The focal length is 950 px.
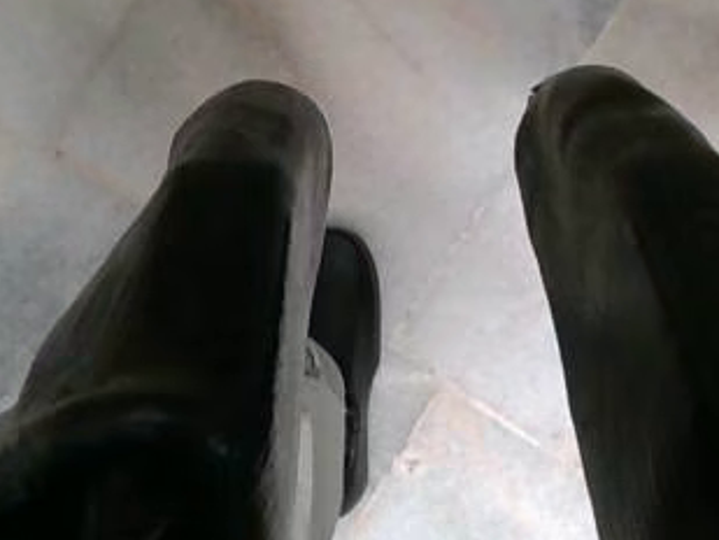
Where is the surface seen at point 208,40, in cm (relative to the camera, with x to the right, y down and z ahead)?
(-10.5, -15.9, 63.9)

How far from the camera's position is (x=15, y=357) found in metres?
0.66

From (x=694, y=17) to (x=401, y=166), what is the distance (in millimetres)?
231

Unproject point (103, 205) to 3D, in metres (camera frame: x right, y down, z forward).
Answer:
(-0.178, -0.045, 0.649)

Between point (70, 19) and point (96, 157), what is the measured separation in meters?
0.10

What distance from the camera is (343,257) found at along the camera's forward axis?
0.63 m

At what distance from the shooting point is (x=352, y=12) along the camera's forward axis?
63.9cm

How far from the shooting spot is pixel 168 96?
0.64m

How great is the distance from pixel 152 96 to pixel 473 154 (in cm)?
22.5

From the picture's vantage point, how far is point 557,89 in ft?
0.32

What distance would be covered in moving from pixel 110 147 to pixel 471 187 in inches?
9.87

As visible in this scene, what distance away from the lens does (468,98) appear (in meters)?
0.63

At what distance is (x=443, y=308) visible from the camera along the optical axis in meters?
0.65

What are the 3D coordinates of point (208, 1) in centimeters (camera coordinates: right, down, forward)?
(-10.6, -18.8, 64.0)

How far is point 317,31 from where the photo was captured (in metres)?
0.64

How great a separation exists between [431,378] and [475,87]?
20.5cm

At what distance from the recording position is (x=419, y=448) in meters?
0.67
